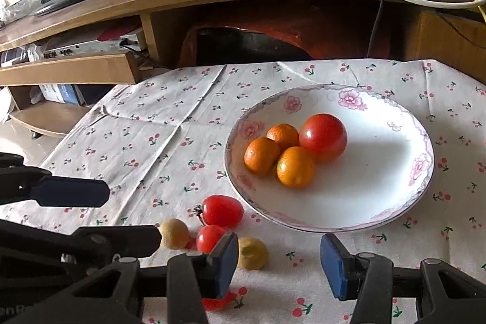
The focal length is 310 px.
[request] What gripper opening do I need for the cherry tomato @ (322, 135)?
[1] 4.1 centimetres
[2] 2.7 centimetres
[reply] 1
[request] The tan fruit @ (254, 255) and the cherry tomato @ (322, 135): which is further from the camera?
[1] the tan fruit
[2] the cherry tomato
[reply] 2
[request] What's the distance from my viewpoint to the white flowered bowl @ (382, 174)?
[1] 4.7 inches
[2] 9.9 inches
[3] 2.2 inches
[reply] 2
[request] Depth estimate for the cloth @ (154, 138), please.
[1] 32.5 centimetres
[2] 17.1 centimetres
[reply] 1
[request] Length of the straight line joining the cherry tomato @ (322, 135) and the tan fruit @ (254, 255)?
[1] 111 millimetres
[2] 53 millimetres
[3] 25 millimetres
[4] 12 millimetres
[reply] 1
